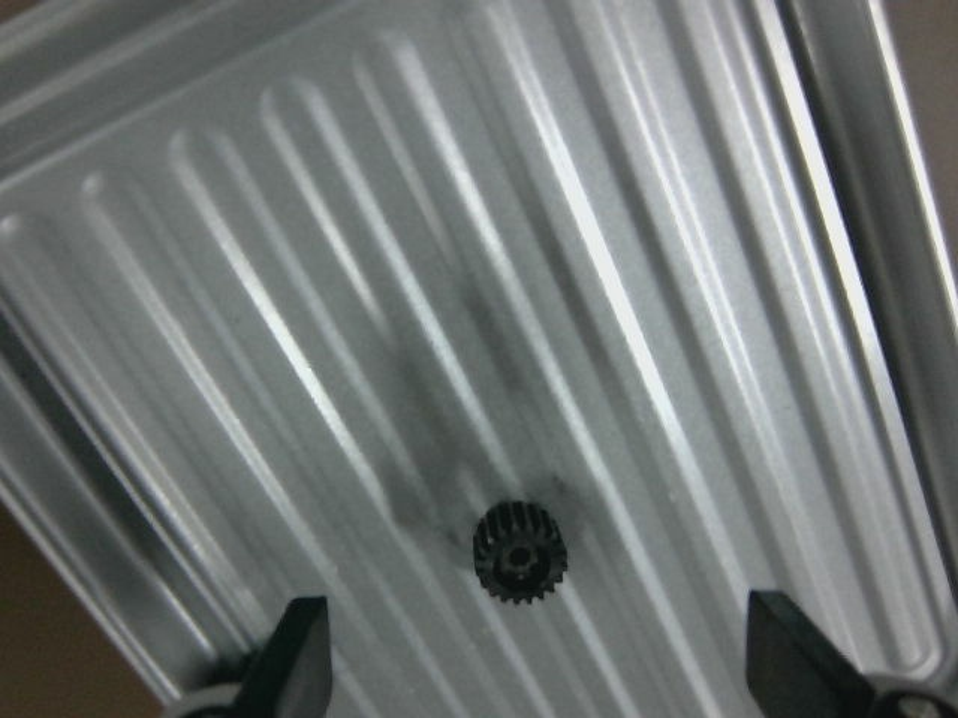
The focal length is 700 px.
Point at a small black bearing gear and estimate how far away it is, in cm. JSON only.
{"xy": [517, 554], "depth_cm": 16.6}
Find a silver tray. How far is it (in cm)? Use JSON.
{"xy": [627, 223], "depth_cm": 15.2}
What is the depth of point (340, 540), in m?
0.168
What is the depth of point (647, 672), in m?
0.188
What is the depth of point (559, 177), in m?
0.148
